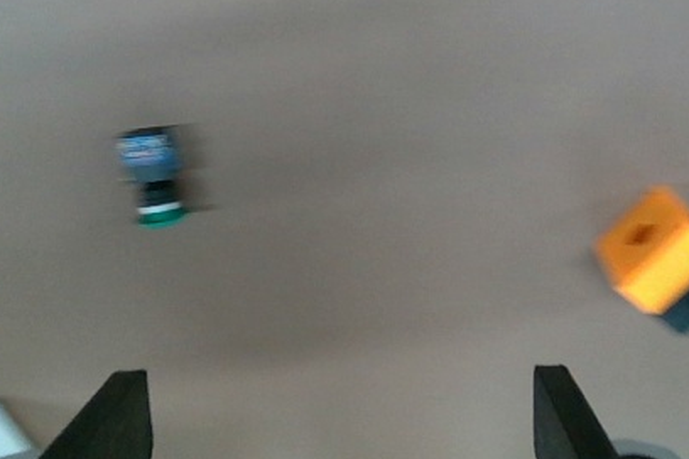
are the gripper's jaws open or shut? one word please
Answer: open
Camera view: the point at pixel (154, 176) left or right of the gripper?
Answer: Left.
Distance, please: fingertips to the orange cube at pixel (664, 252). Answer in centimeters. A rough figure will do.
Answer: 36 cm.
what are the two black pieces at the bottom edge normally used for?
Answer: gripping and picking things up
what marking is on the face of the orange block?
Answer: a small dark patch in the middle
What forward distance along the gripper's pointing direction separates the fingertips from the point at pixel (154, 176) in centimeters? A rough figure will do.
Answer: 35 cm.
